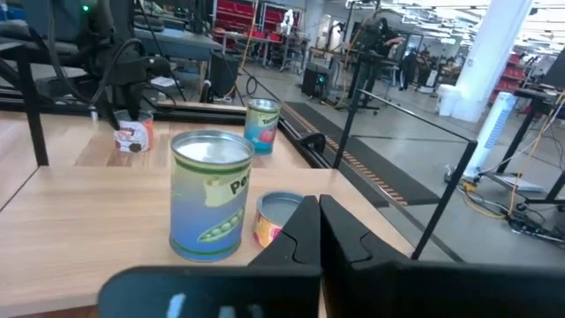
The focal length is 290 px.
<question>Check if the spot at pixel (405,37) is closer to camera than the spot at pixel (395,161). Write 1 for yes and 0 for no.</question>
<answer>0</answer>
<question>Depth of the spot at pixel (64,289) from the viewer? Use a full sentence.</question>
<answer>Looking through the camera, the spot at pixel (64,289) is about 0.21 m away.</answer>
<question>How far back from the lens is the spot at pixel (259,23)? Use a full sentence.</question>
<answer>The range from the camera to the spot at pixel (259,23) is 4.40 m.</answer>
<question>How far into the scene is the spot at pixel (433,23), counting from the camera? Use a full sentence.</question>
<answer>The photo places the spot at pixel (433,23) at a depth of 4.31 m.</answer>
<question>What's the z-distance of the spot at pixel (521,186) from the camera? Use a full sentence.</question>
<answer>The camera is separated from the spot at pixel (521,186) by 2.79 m.</answer>
